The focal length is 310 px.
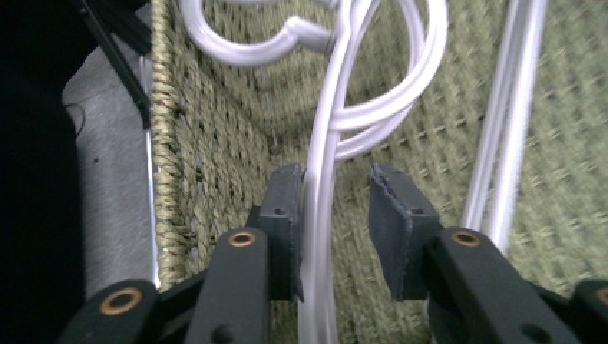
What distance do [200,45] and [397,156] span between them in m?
0.13

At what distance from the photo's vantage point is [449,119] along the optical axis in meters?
0.20

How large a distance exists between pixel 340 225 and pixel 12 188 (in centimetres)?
99.1

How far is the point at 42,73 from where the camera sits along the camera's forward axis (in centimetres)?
99.8

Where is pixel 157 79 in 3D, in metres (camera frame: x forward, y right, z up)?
(0.114, -0.054, 0.034)

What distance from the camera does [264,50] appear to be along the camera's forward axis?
0.14 metres

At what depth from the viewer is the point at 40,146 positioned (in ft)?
3.05

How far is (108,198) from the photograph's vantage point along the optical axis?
100.3 cm

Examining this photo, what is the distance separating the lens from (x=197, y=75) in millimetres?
128

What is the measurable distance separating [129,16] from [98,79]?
280 millimetres

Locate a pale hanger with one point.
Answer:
(320, 215)

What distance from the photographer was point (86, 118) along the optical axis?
113.2cm

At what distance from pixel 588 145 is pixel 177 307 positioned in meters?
0.21

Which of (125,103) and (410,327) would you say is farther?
(125,103)

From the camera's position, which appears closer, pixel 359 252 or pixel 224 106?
pixel 224 106

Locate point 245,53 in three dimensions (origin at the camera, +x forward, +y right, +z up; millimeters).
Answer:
(134, -25, 51)

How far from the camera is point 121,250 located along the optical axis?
0.93 metres

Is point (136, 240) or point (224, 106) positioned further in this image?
point (136, 240)
